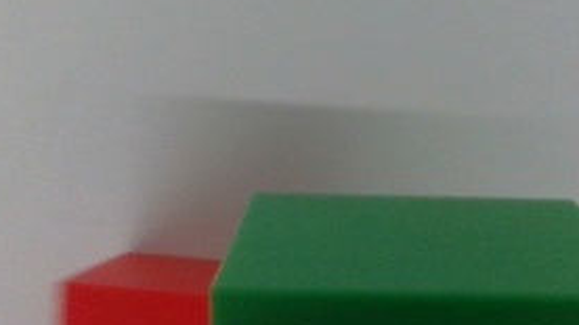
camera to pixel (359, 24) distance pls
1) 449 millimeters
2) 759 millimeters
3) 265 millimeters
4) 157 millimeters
3
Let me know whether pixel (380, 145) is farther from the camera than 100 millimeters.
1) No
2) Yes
2
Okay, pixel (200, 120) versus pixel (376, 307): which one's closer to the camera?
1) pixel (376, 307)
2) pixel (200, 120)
1
